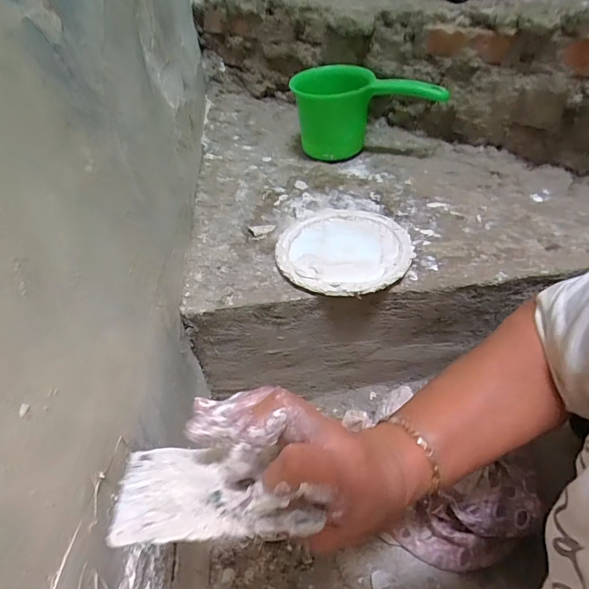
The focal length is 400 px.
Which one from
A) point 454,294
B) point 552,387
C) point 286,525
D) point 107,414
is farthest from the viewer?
point 454,294

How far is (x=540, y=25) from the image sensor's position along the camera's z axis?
1.689 ft

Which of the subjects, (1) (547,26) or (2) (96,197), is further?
(1) (547,26)

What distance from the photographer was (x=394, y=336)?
548 mm

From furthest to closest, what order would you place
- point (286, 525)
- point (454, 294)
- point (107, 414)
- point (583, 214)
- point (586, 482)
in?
point (583, 214) → point (454, 294) → point (107, 414) → point (586, 482) → point (286, 525)

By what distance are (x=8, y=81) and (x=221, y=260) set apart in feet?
1.083

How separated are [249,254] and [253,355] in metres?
0.138

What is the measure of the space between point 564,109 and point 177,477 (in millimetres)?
627

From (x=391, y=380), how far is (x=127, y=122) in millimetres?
491

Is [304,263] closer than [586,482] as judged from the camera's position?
No

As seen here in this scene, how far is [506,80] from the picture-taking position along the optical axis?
0.554 m

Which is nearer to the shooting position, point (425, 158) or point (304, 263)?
point (304, 263)

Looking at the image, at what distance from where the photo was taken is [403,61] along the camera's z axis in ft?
2.083

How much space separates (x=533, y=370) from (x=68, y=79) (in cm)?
39.7

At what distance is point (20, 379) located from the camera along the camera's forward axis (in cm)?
19.4

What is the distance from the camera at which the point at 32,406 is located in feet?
0.659

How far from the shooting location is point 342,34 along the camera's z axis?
672mm

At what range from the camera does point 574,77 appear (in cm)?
50.2

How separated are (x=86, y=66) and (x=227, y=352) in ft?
1.154

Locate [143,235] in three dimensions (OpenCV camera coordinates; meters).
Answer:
(-0.141, -0.055, 0.371)

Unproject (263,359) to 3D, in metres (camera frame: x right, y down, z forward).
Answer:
(-0.044, 0.090, 0.550)

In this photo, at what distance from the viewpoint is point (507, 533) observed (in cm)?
46.4

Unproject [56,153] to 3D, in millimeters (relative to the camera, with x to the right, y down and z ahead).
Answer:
(-145, -86, 242)
